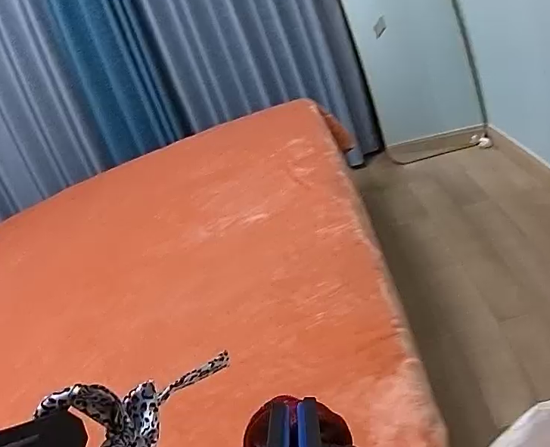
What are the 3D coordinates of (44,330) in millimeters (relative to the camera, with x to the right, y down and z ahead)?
(-424, 181, 770)

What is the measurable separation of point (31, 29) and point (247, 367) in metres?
2.01

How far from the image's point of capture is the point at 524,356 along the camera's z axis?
931mm

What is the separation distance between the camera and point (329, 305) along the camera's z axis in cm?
55.5

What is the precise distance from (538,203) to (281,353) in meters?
1.30

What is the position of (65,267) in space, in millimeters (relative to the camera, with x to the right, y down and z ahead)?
(-479, 86, 997)

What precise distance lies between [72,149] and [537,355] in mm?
2057

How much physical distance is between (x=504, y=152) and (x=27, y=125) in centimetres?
216.0

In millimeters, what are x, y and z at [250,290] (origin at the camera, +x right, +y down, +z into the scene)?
(-34, 92, 639)

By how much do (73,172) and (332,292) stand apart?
191.0cm

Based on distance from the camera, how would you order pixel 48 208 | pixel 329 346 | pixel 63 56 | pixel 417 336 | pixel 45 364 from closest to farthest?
pixel 329 346
pixel 45 364
pixel 417 336
pixel 48 208
pixel 63 56

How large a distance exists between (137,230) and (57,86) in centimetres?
133.8

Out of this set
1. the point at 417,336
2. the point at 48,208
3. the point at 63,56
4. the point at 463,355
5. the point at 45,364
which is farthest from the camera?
the point at 63,56

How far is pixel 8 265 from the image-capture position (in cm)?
120.6

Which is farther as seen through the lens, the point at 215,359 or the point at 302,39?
the point at 302,39

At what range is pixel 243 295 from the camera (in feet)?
2.08

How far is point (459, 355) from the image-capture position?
1005 mm

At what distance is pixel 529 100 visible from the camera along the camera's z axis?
149.6cm

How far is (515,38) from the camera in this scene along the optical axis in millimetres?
1431

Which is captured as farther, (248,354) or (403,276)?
(403,276)

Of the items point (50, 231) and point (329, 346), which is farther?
point (50, 231)

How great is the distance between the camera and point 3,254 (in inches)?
52.00

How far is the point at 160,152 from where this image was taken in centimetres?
159.0
